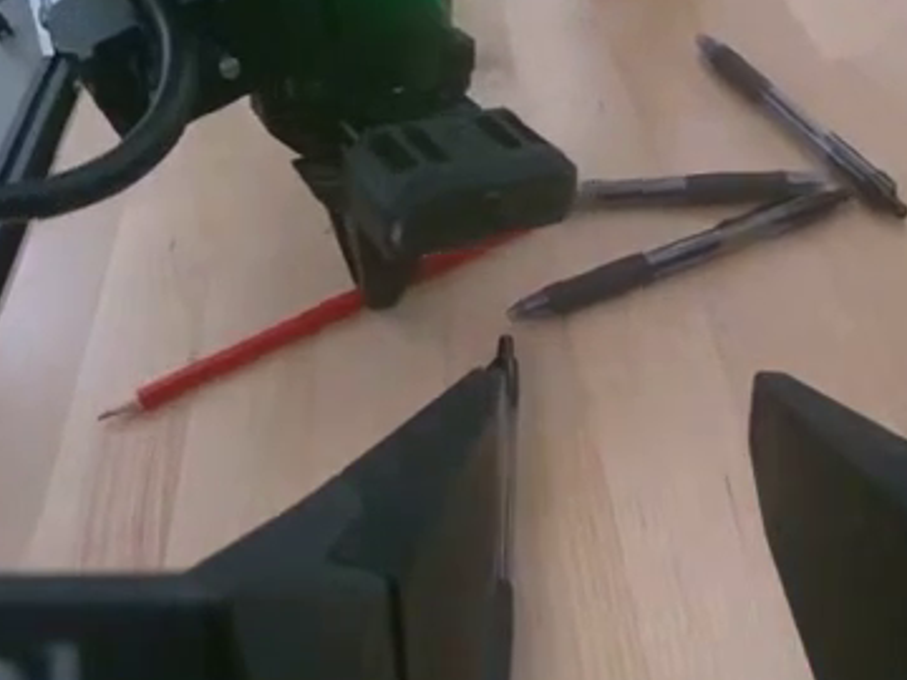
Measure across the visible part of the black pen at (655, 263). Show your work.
Actual size: about 14.3 cm
Edge pixels: (513, 317), (851, 191)
Size in pixels = sqrt((851 - 513)^2 + (317 - 191)^2) = 361 px
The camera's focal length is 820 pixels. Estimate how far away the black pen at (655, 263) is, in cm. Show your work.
Distance = focal length * actual size / size in pixels = 820 * 14.3 / 361 = 32.5 cm
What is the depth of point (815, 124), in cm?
34.4
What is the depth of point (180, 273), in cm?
34.3
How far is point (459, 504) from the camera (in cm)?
7.5
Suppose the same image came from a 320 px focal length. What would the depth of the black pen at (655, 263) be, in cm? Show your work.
Distance = focal length * actual size / size in pixels = 320 * 14.3 / 361 = 12.7 cm
